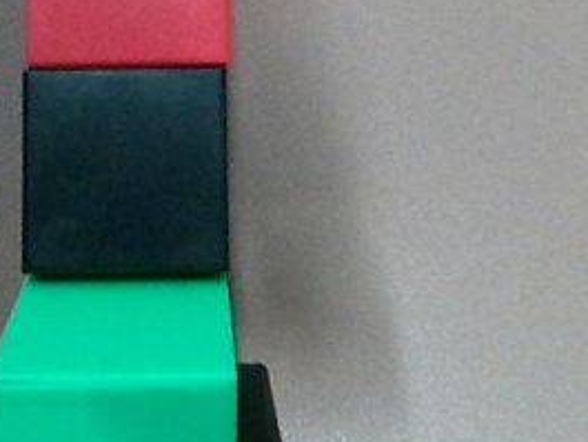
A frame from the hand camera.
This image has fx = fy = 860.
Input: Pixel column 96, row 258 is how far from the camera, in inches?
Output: 5.5 in
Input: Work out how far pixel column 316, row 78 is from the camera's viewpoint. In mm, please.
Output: 178 mm
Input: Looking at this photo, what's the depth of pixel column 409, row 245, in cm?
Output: 18.1 cm
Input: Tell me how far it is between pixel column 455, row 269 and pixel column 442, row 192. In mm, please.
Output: 16 mm
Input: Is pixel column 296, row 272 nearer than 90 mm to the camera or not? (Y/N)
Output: N
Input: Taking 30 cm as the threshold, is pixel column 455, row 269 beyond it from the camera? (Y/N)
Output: N
